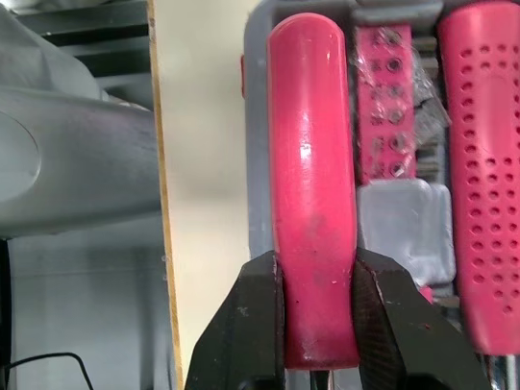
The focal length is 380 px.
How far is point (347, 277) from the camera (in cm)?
8.6
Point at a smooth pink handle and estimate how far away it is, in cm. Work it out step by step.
Location: (312, 175)
Endpoints: (272, 193), (354, 189)
Span in pixels = √((354 − 272)² + (193 − 189)²) = 82 px
Real span ≈ 2.0 cm
Depth = focal length × real span / span in pixels = 380 × 2.0 / 82 = 9.3 cm
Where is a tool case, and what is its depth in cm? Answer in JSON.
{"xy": [405, 215], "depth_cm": 10.8}
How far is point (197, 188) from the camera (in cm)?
13.7
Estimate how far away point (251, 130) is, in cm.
11.4
